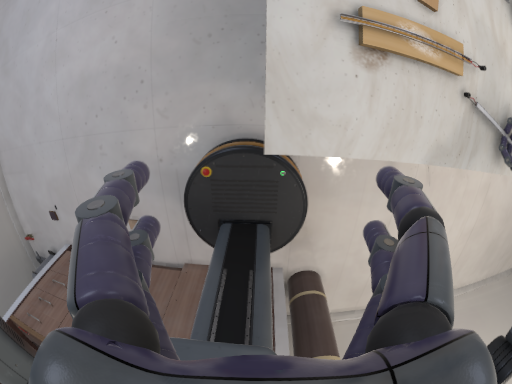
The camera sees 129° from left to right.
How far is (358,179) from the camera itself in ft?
4.062

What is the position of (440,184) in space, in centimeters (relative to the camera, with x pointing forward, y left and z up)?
(122.5, -129.6, 5.3)

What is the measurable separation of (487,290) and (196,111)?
364.0cm

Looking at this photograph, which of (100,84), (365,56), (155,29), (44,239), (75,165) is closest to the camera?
(365,56)

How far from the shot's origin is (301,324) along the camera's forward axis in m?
1.158

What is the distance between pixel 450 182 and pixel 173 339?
181.8 centimetres

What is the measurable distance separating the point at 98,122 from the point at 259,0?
1154 mm

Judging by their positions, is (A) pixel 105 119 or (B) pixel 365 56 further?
(A) pixel 105 119

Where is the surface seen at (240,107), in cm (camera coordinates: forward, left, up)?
(109.5, 7.9, 42.8)

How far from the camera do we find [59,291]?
1092 millimetres

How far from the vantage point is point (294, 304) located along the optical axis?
4.364ft

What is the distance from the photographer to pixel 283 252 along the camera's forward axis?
1474mm

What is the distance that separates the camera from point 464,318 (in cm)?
137.3

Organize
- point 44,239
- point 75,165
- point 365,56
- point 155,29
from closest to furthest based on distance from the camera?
point 365,56
point 155,29
point 75,165
point 44,239

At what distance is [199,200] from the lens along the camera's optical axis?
1.031 meters

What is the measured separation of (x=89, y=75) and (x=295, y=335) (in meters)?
1.996

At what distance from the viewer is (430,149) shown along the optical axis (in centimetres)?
35.8

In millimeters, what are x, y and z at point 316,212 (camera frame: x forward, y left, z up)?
(1338, -366, -124)

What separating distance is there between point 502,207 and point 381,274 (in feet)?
8.711

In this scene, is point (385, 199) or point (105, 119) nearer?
point (105, 119)

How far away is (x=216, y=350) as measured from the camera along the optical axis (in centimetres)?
32.2

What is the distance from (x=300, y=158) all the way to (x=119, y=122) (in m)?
1.071

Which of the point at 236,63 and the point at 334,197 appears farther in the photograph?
the point at 334,197
